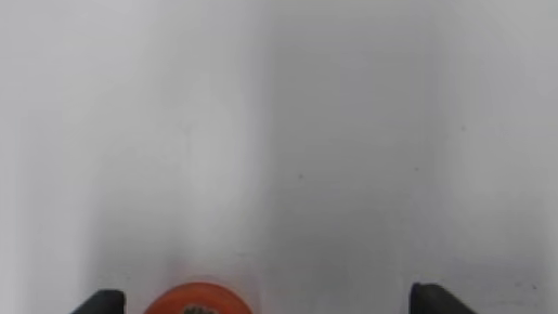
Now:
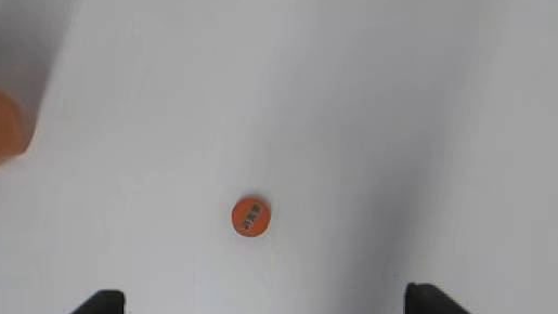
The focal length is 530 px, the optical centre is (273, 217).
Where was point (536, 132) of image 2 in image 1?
out of view
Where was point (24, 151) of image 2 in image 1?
out of view
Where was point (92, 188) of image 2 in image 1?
out of view
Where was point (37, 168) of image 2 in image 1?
out of view
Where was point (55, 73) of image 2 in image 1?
out of view
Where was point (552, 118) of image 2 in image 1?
out of view
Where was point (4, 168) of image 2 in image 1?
out of view
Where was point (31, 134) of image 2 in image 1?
out of view
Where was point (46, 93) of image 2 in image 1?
out of view
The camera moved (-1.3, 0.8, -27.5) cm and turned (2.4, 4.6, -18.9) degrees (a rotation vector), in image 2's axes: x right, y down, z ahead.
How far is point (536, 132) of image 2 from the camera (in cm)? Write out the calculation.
Match in image 1: out of view, so can't triangulate
Estimated depth ~ 39.7 cm
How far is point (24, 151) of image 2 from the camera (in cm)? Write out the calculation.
Match in image 1: out of view, so can't triangulate
Estimated depth ~ 38.9 cm
